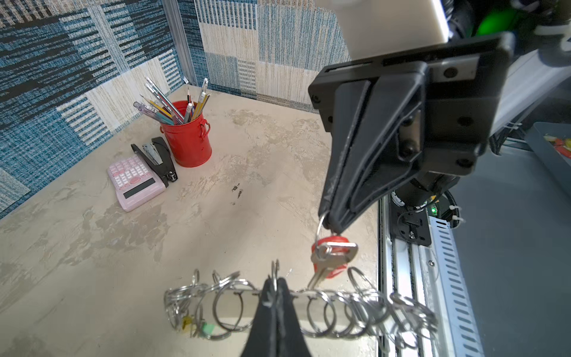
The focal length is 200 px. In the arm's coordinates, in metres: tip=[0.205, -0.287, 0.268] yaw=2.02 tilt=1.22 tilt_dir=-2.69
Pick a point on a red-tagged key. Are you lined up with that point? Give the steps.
Red-tagged key: pixel (332, 258)
Going straight down, the gripper lands at: (273, 345)
Offset right in the image ≈ 0.031 m
Offset up in the image ≈ 0.014 m
Image right, in the arm's axes = (cos(yaw), sin(yaw)) = (cos(2.02), sin(2.02)) = (-0.434, 0.901)
Image up, in the arm's axes = (-sin(yaw), cos(yaw)) = (-0.901, -0.434)
Move = offset right · image right + offset up · image up = 0.031 · (-0.434, 0.901) + 0.014 · (-0.901, -0.434) = (-0.026, 0.022) m
Target = tip + move = (0.205, -0.287) + (-0.026, 0.022) = (0.179, -0.265) m
Distance to move = √((-0.026)² + 0.022²) = 0.034 m
Lined up (within 0.02 m)? 0.034 ≥ 0.02, so no
